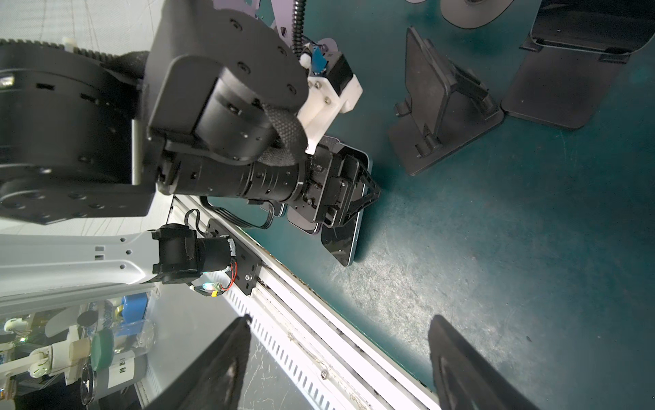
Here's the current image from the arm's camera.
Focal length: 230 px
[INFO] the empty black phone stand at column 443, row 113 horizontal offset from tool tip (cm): right: 8.7
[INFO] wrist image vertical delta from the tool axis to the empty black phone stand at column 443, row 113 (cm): up: 6.1
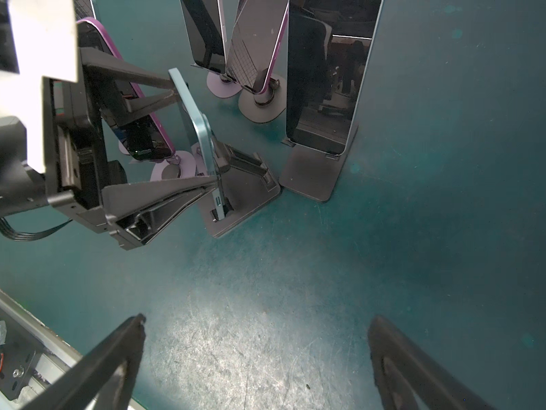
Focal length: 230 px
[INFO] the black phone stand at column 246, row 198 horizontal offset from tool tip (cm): left: 0.9
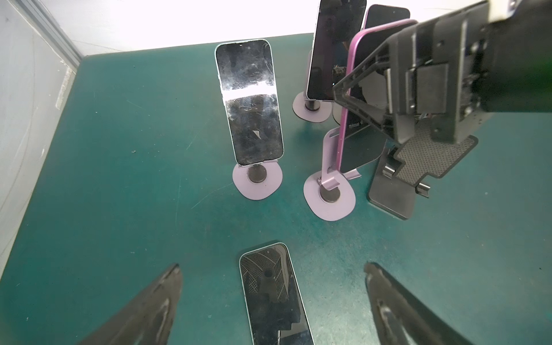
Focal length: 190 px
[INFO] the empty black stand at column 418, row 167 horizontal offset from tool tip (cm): right: 21.5
